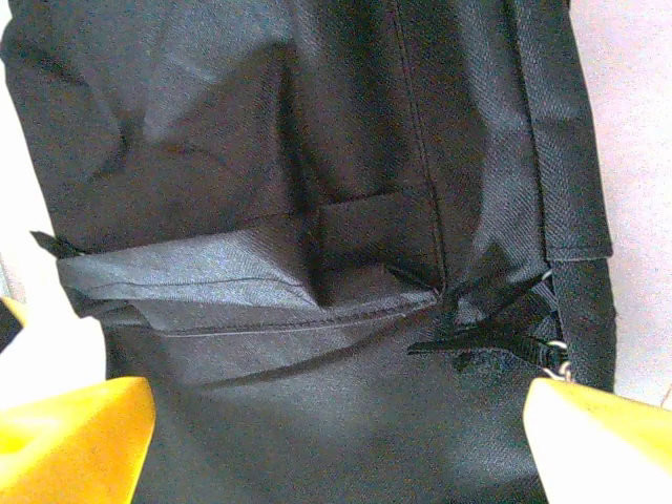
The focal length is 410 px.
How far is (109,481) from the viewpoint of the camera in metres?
0.079

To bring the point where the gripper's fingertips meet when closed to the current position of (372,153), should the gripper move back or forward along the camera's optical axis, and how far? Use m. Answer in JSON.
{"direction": "forward", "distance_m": 0.058}

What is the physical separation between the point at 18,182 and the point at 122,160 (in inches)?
11.34

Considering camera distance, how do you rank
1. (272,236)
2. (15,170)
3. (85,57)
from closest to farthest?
(272,236), (85,57), (15,170)

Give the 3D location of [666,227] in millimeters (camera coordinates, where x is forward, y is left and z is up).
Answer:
(163, -132, 10)

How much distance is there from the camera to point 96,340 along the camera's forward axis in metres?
0.364

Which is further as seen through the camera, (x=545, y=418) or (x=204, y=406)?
(x=204, y=406)

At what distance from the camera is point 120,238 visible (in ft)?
0.732

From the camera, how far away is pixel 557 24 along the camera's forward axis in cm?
12.4

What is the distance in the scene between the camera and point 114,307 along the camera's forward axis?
0.257 m

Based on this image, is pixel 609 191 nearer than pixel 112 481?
No

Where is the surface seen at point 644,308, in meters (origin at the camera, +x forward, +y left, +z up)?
(0.169, -0.128, -0.023)

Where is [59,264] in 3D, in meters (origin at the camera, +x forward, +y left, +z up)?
(0.237, 0.159, -0.007)

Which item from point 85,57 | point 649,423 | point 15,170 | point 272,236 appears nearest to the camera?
point 649,423

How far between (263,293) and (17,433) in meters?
0.099

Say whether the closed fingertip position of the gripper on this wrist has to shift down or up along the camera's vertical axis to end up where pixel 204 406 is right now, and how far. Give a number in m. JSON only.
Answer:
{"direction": "down", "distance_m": 0.056}

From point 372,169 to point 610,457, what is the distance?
11.2 cm

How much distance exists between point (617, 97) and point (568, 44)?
2.43 inches

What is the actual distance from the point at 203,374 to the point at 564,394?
0.639ft

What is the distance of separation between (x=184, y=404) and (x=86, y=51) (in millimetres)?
200

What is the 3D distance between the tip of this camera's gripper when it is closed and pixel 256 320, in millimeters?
110

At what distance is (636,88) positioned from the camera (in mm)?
163

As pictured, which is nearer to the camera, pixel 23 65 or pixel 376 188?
pixel 376 188

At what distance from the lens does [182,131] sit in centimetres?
18.6

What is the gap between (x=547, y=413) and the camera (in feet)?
0.281

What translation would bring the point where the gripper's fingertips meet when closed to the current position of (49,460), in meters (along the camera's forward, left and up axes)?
(-0.031, 0.045, 0.001)

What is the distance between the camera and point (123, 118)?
0.685ft
